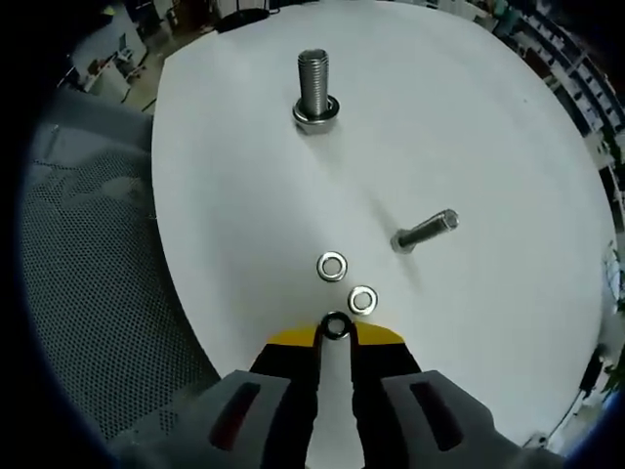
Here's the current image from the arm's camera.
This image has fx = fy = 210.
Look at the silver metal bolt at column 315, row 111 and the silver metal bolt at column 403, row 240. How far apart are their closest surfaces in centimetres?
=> 9.2
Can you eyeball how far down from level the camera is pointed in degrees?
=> 77
